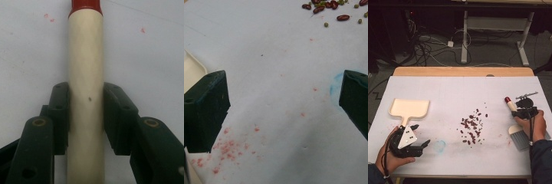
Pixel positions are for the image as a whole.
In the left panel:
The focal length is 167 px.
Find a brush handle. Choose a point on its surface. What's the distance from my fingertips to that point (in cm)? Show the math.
Where the fingertips would meet: pixel (84, 101), depth: about 11.2 cm
Brush handle: pixel (85, 57), depth: about 8.9 cm
Ahead = object depth - fingertip depth = 8.9 - 11.2 = -2.3 cm
Right of the fingertips: about -0.2 cm
Down from the fingertips: about -2.5 cm
Straight-line distance = sqrt(ahead^2 + right^2 + down^2) = sqrt((-2.3)^2 + (-0.2)^2 + (-2.5)^2) = 3.4 cm
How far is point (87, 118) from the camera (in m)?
0.085
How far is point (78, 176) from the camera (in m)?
0.079
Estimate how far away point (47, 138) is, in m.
0.062
